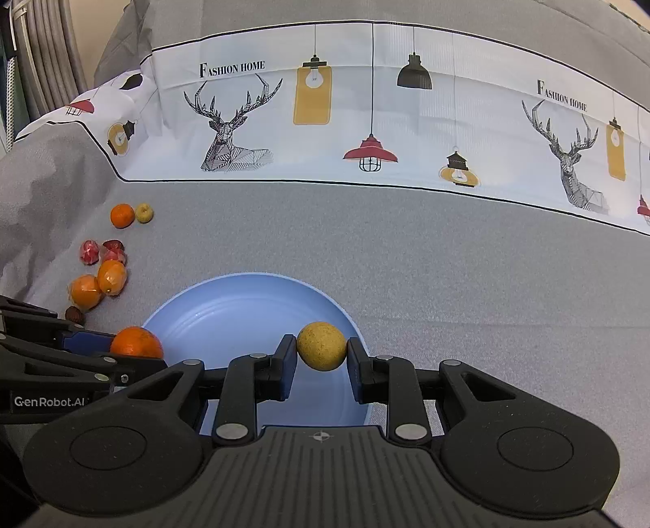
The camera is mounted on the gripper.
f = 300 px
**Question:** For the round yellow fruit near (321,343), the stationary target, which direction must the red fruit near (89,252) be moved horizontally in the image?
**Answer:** Right.

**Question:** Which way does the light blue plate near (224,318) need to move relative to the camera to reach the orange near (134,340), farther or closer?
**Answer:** Closer.

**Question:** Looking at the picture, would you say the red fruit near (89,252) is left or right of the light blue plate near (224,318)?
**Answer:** Left.

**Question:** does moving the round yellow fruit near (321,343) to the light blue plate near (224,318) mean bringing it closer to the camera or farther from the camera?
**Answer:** Farther.

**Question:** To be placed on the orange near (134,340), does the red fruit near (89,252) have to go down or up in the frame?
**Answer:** Down.

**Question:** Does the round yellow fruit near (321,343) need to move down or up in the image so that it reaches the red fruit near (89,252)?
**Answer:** Up.

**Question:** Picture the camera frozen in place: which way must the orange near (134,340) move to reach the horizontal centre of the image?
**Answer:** Right.

